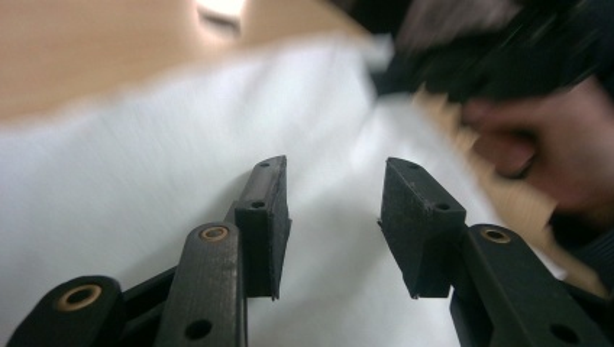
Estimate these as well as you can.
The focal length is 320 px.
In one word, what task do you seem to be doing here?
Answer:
Folding
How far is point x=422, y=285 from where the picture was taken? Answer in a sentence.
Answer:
Looking through the camera, point x=422, y=285 is about 8.3 cm away.
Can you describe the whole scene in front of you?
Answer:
My two dark gripper fingers are open above a white sheet of fabric-like material spread over a light wooden surface. At the right, a blurry hand is next to a dark object near the edge of the white material. There is a bright reflection on the wood near the top.
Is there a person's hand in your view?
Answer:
Yes, a hand is visible on the right side.
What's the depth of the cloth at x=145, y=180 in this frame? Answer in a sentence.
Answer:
The estimated depth of the cloth at x=145, y=180 from the camera is 18.9 cm.
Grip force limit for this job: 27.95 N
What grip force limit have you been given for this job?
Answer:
27.95 N
